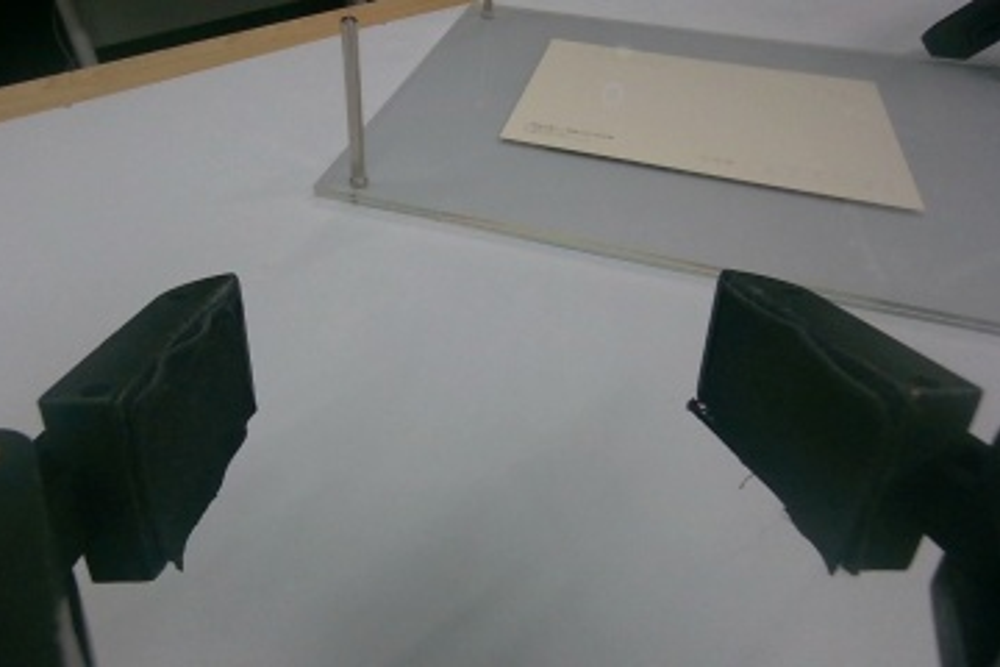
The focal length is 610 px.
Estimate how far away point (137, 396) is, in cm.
6.8
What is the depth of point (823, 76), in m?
0.362
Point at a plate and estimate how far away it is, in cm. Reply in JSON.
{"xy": [476, 154], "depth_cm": 28.6}
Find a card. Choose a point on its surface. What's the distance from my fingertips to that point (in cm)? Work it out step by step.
Where the fingertips would meet: pixel (465, 307), depth ≈ 10.8 cm
Card: pixel (715, 118), depth ≈ 31.7 cm
Ahead = object depth − fingertip depth = 31.7 − 10.8 = 20.9 cm
Right of the fingertips ≈ 14.1 cm
Down from the fingertips ≈ -10.9 cm
Distance = √(ahead² + right² + down²) = √(20.9² + 14.1² + (-10.9)²) = 27.5 cm
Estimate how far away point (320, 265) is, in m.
0.226
